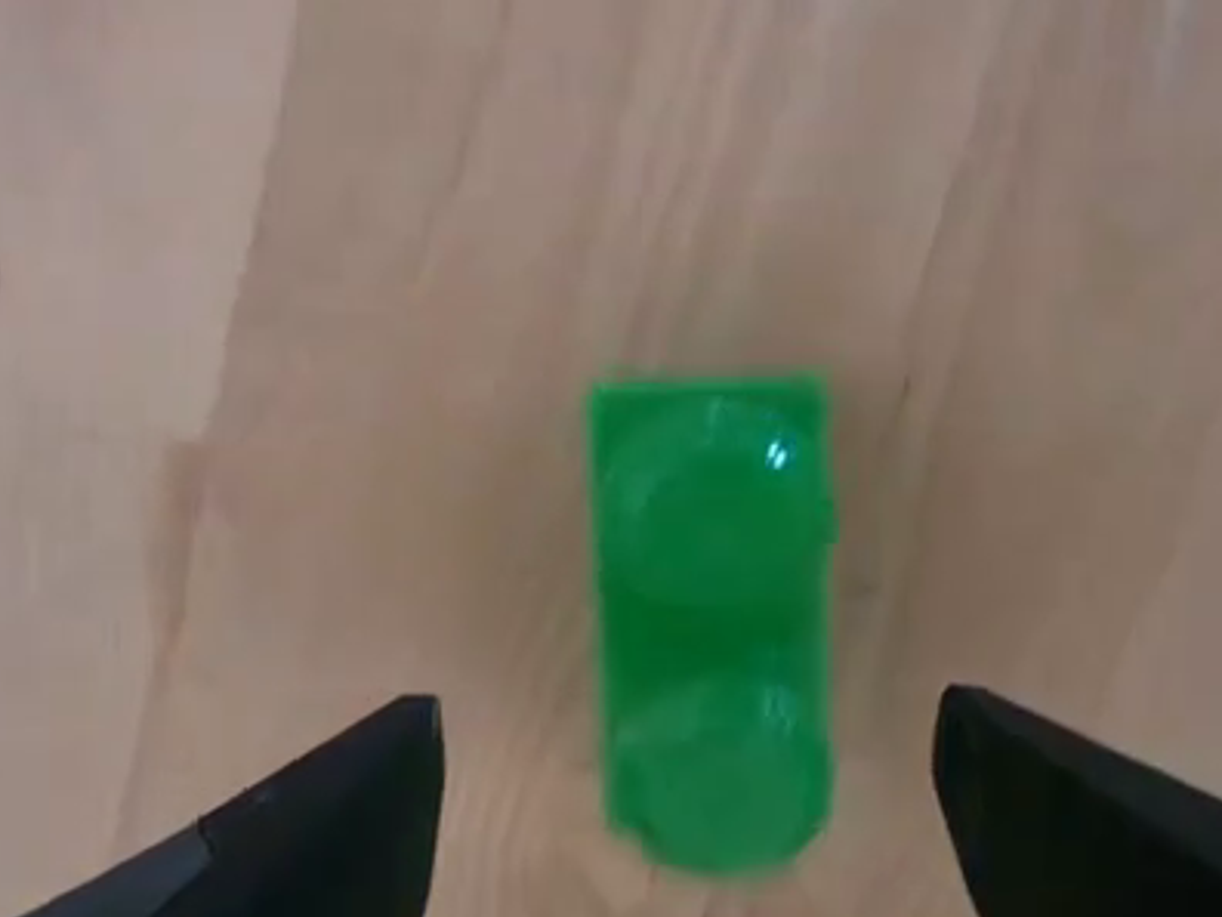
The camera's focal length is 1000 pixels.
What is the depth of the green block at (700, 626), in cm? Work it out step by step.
Physical size: about 2.9 cm
Edge pixels: (599, 632), (824, 620)
Size in the image = sqrt((824 - 599)^2 + (632 - 620)^2) = 225 px
Distance from the camera = focal length * physical size / size in the image = 1000 * 2.9 / 225 = 12.9 cm
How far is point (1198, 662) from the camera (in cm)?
15.4
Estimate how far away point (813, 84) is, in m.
0.138
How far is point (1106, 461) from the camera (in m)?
0.148
